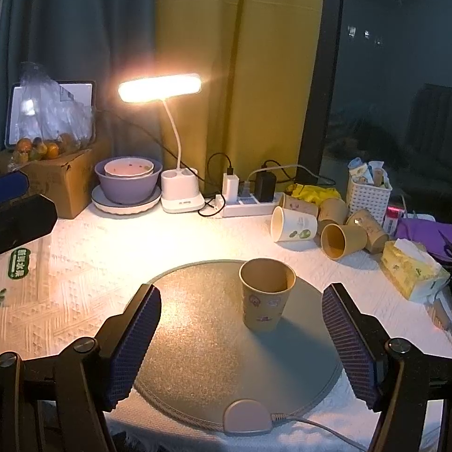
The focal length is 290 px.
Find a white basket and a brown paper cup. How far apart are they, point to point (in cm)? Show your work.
White basket: pixel (368, 197), depth ≈ 62.5 cm
Brown paper cup: pixel (267, 281), depth ≈ 39.3 cm
Gap in the image plane ≈ 29.0 cm
Depth gap = 62.5 - 39.3 = 23.2 cm
Total distance = sqrt(gap in the image plane^2 + depth gap^2) = sqrt(29.0^2 + 23.2^2) = 37.1 cm
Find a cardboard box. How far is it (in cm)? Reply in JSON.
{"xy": [66, 180], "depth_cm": 52.4}
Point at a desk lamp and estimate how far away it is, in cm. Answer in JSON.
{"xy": [181, 197], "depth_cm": 69.6}
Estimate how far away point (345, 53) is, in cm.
63.0
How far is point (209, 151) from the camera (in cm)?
69.3
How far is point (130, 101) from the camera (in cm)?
48.7
